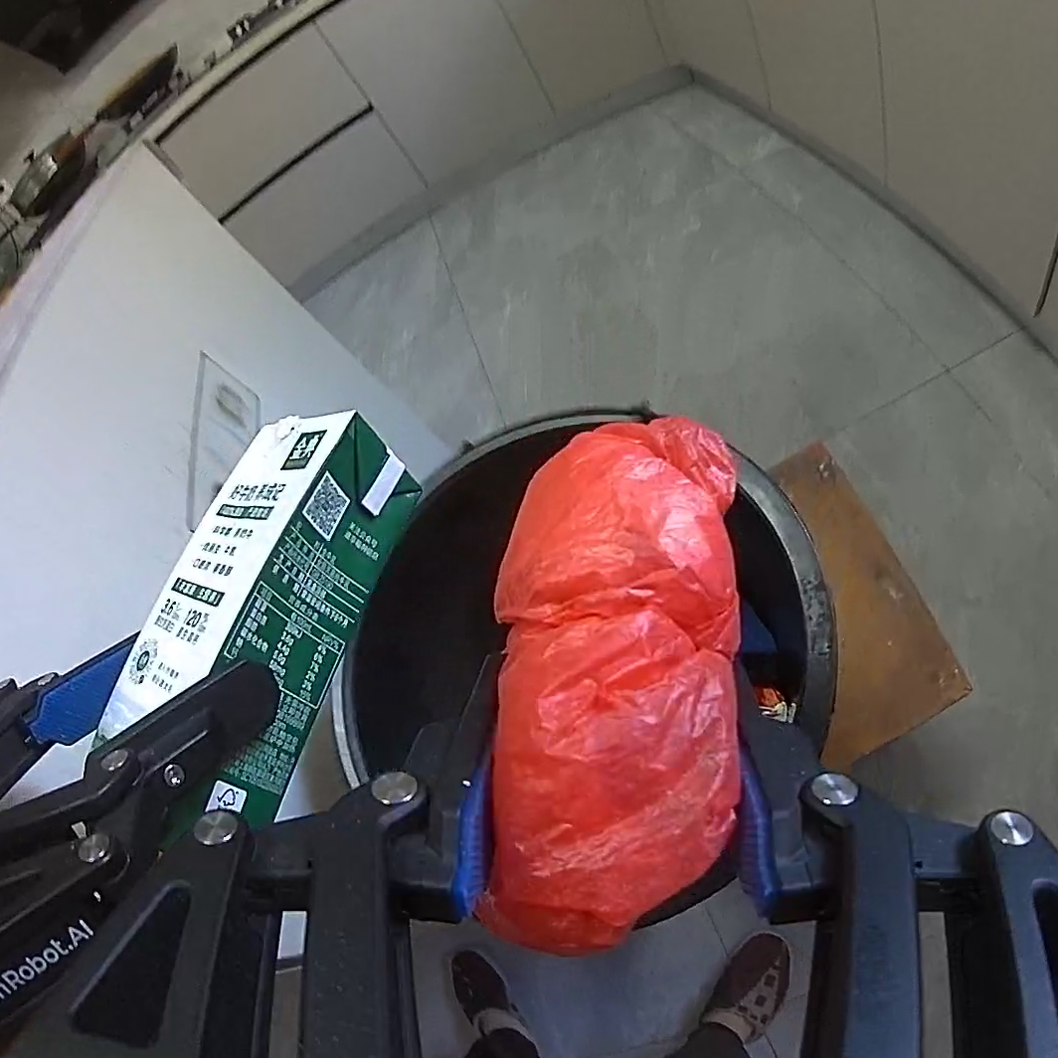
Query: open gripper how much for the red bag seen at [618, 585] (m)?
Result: 0.036 metres
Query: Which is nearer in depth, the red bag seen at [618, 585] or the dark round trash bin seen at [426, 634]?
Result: The red bag
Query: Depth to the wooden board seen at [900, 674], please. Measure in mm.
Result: 431 millimetres
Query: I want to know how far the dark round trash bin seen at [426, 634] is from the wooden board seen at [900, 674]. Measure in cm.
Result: 35.4 centimetres
